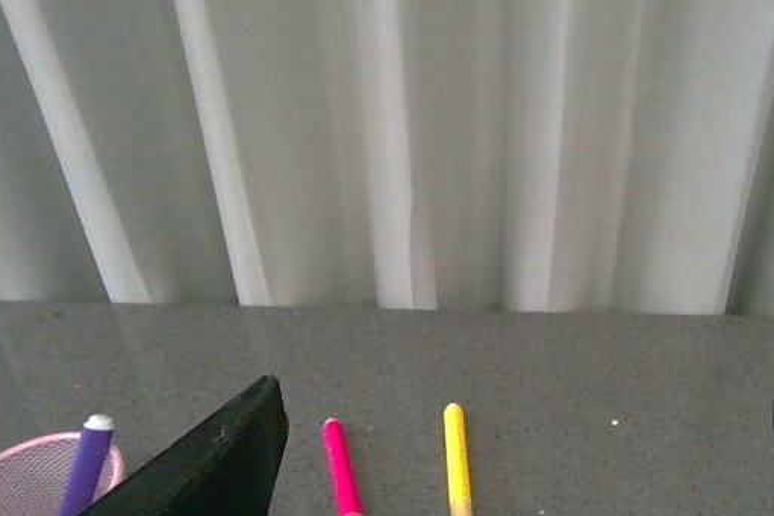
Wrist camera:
- If the robot shifts sideways to the camera's right, does it go away from or toward the purple pen near (99, 428)?
A) toward
B) away from
- B) away from
- If this photo were rotated 90 degrees clockwise, would the pink pen near (341, 469) end up above or below the purple pen near (99, 428)?
A) above
B) below
- B) below
